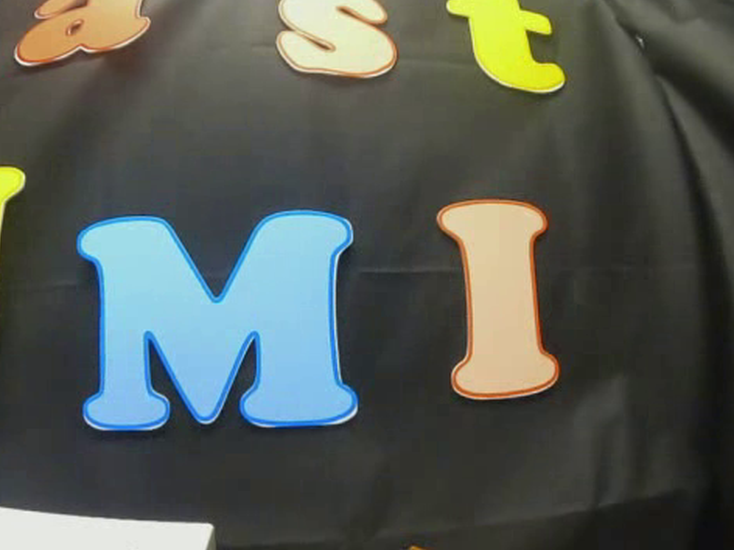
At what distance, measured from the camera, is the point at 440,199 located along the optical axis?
66.3 centimetres

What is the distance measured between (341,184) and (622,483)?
616mm

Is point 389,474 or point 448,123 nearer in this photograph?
point 389,474

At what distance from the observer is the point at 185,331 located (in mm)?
558

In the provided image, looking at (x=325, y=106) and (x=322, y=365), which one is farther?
(x=325, y=106)

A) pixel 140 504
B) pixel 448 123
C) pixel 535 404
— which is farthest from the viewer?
pixel 448 123

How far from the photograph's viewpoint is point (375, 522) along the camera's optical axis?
54.4 centimetres

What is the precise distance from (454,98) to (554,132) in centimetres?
16.8

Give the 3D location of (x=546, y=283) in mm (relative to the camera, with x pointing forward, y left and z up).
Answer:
(662, -250, -6)

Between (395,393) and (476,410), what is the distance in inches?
4.37

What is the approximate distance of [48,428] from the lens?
1.609ft

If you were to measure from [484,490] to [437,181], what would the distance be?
18.32 inches

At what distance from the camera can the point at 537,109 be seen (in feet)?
2.406

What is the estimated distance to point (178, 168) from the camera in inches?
23.49

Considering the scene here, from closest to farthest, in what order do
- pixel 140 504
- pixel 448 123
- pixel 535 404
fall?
pixel 140 504
pixel 535 404
pixel 448 123

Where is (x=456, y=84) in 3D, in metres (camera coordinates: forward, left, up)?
(0.715, -0.148, 0.337)

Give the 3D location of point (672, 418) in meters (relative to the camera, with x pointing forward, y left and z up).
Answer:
(0.629, -0.480, -0.217)

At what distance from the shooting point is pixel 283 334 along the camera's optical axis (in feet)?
1.908

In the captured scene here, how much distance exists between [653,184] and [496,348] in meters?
0.437

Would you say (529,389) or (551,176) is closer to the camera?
(529,389)

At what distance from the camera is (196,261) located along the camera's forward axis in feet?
1.902

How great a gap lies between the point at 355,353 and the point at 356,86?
0.428 metres

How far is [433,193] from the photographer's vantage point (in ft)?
2.176
